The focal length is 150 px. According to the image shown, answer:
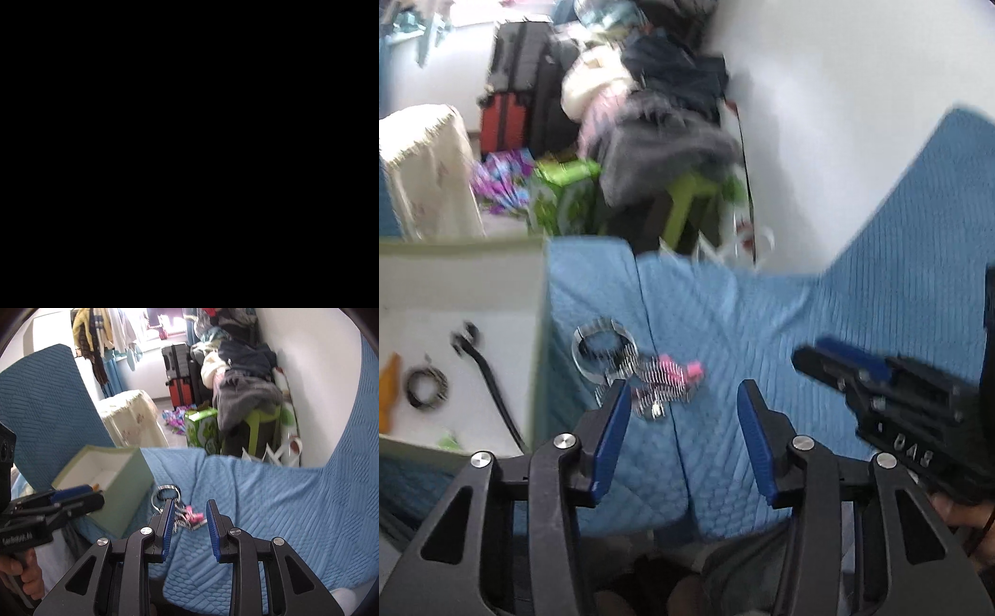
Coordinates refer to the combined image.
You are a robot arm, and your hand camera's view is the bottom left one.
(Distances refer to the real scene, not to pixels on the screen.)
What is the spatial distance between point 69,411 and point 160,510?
16.13 inches

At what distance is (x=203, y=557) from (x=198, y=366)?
4.797ft

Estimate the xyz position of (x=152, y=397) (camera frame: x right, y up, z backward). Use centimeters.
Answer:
(-58.9, 113.9, -219.2)

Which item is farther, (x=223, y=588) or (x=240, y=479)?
(x=240, y=479)

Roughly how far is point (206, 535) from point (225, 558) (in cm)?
19.6

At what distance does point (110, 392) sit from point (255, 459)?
7.702 ft

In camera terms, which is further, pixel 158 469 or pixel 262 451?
pixel 262 451

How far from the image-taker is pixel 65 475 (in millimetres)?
313

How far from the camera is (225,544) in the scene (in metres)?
0.07

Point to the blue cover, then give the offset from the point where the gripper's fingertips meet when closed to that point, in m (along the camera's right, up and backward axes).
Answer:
(272, 509), offset (0.176, -0.055, -0.130)

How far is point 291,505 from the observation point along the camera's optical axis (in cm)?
25.4

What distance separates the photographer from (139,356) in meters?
1.34

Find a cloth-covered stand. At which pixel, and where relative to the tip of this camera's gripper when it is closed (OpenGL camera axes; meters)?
(130,417), offset (-0.283, 0.277, -0.520)

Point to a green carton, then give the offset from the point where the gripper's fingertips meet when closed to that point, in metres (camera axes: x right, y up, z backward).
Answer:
(201, 428), offset (0.075, 0.240, -0.647)

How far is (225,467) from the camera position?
14.06 inches

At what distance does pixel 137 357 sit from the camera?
1.33m

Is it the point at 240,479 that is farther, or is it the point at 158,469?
the point at 158,469

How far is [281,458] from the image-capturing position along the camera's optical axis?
0.56 metres

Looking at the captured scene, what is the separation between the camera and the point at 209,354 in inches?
36.91

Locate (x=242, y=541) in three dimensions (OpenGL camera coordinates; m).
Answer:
(0.030, -0.041, -0.068)
